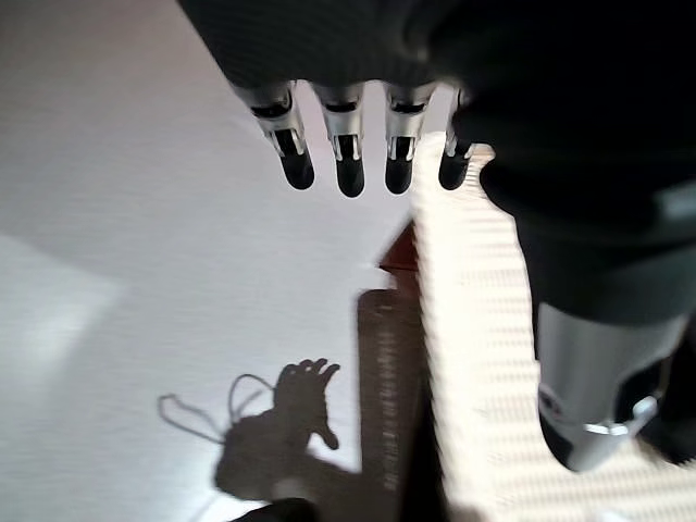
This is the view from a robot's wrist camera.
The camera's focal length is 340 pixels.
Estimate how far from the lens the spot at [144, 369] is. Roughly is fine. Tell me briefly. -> Roughly 604 mm.
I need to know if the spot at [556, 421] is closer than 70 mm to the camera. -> no
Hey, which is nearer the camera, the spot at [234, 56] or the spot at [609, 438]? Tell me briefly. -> Closer: the spot at [234, 56]
